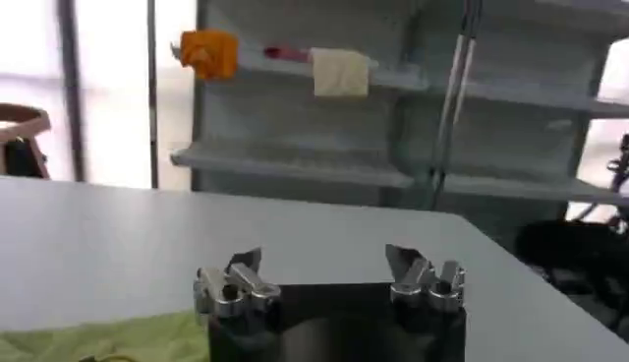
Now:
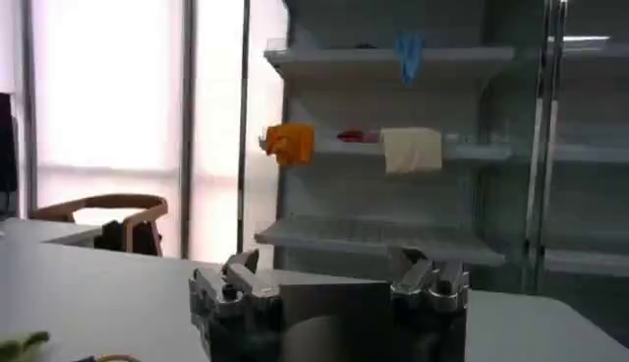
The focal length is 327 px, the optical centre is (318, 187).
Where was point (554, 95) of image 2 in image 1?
[473, 34]
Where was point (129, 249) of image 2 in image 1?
[2, 170]
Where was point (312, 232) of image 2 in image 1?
[233, 155]
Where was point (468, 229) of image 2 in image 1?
[381, 155]
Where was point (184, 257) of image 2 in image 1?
[80, 180]
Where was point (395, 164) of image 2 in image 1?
[323, 87]
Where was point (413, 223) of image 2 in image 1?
[333, 148]
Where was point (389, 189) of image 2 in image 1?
[312, 113]
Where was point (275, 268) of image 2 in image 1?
[194, 190]
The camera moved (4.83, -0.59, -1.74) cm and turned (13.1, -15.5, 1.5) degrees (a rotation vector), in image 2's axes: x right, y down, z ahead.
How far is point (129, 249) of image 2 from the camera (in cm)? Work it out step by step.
Match in image 1: (2, 170)
Lens distortion: small
With the camera's turn undone = (2, 170) rotated by (-13.1, 15.5, -1.5) degrees = (138, 248)
Disparity in x = 138 − 129 = 9 px, too small to triangulate
Depth by eye ≈ 155.4 cm
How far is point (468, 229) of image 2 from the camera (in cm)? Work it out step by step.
Match in image 1: (381, 155)
Lens distortion: small
With the camera's turn undone = (381, 155) rotated by (-13.1, 15.5, -1.5) degrees = (481, 228)
Disparity in x = 481 − 468 = 13 px
Pixels from centre = 481 − 318 = 163 px
Depth = (focal length × move right − pixels from centre × move ahead) / disparity = (327 × 4.83 − 163 × (-1.74)) / 13 = (1579.41 − (-283.62)) / 13 = 1863.03 / 13 = 143.3 cm
